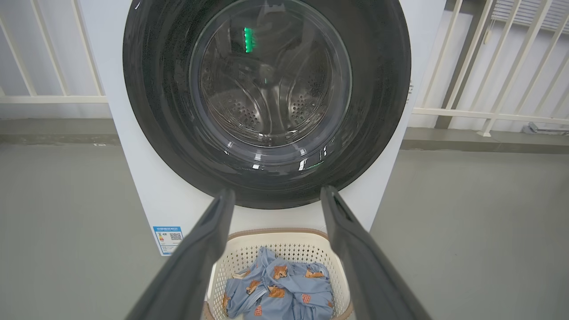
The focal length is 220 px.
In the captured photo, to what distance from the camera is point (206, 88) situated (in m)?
0.42

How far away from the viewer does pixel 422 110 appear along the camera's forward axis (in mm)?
1368

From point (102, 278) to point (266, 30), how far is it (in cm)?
71.4

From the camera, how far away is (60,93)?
106.6cm

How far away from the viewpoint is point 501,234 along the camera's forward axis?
0.76 metres

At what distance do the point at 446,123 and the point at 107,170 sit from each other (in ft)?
6.81

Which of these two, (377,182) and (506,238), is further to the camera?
(506,238)

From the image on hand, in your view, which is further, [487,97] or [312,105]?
[487,97]

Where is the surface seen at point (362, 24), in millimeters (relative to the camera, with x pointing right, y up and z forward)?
(124, 207, 339)

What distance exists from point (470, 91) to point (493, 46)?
0.908 ft

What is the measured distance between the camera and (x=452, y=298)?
551 mm

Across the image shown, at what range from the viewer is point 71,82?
1.05 metres

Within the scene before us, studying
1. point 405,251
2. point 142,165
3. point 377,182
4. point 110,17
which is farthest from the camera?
point 405,251

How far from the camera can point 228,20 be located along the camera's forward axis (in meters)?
0.36

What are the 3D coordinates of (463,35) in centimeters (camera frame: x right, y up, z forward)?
(104.7, 70.3, 122.1)

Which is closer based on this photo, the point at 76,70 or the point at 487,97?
the point at 76,70

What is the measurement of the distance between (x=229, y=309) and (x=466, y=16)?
1.76m

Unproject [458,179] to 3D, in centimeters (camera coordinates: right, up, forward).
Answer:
(88.2, -12.2, 108.1)

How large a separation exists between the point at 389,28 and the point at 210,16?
0.930 ft

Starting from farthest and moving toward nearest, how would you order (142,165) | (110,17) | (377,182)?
(377,182) → (142,165) → (110,17)

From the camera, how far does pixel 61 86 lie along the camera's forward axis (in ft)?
3.38

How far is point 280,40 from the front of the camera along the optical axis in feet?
1.30

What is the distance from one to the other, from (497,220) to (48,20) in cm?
209.6
